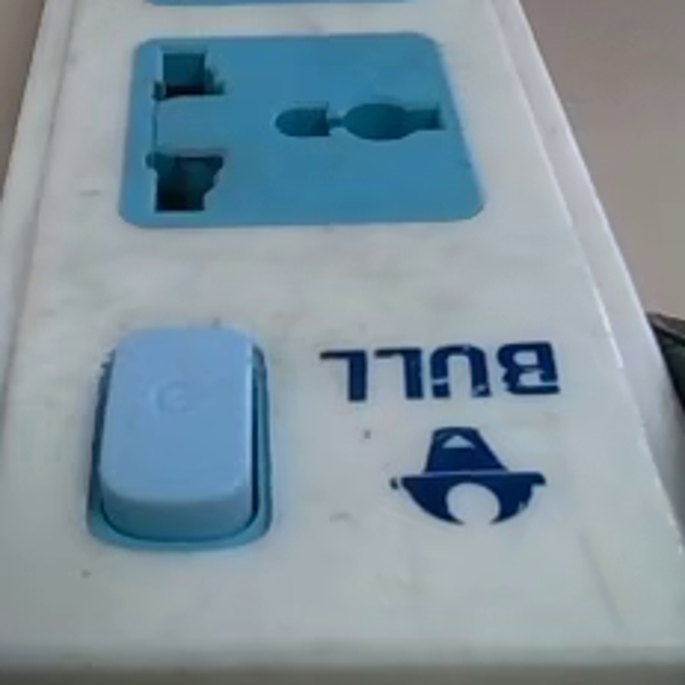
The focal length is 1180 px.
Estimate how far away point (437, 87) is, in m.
0.120
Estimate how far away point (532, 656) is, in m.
0.071
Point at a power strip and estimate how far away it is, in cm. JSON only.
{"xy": [336, 561], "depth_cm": 7.7}
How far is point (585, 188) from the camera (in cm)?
10.8
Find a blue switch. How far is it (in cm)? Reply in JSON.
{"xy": [182, 389], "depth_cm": 8.4}
